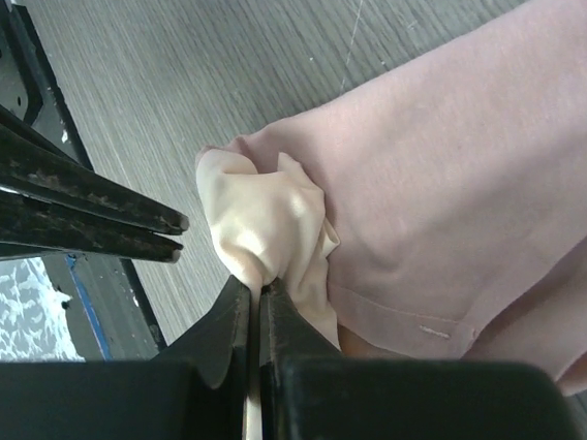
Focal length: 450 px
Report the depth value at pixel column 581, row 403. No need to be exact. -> About 11 centimetres.
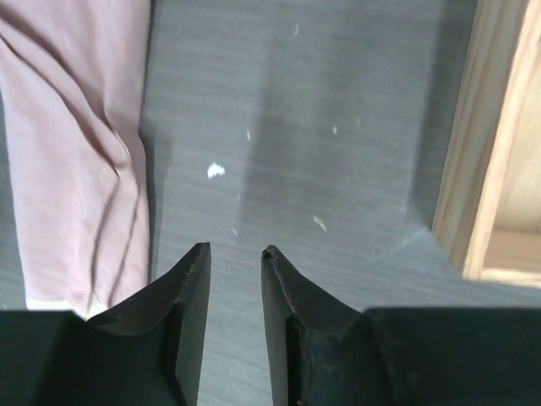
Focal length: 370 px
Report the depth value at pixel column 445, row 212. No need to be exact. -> About 18 centimetres.
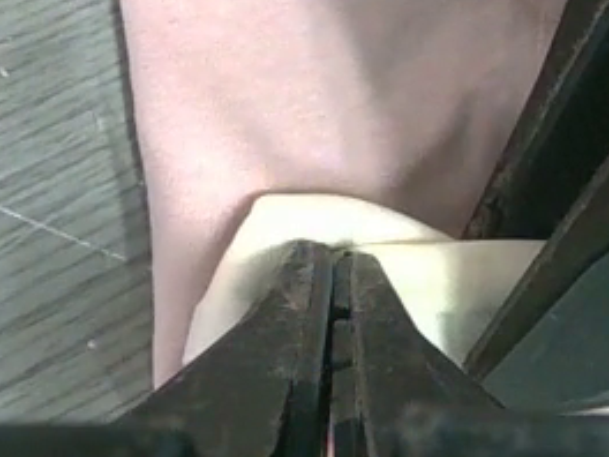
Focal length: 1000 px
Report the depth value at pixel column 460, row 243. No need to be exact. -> About 15 centimetres.
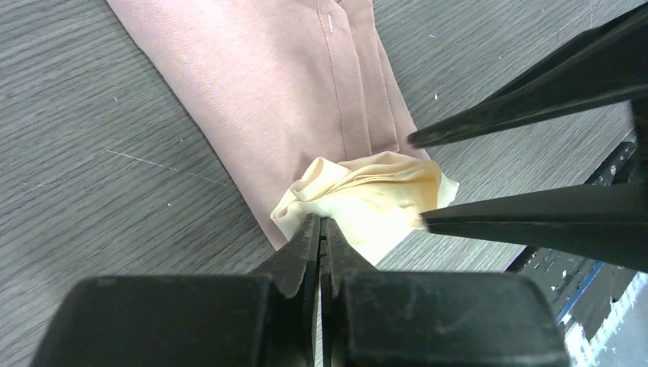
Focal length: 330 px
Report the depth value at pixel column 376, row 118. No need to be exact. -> About 16 centimetres.
